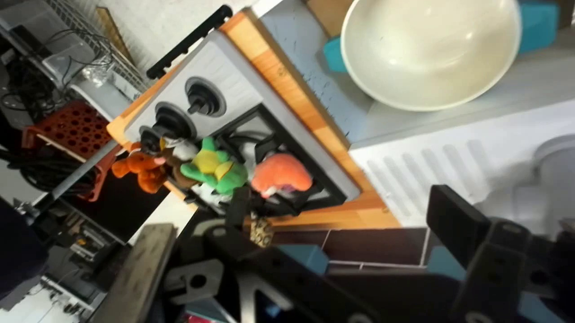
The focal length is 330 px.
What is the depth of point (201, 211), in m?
0.57
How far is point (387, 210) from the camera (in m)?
0.37
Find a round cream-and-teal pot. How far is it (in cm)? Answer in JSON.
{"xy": [431, 54], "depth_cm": 30.5}
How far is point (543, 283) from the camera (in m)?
0.10
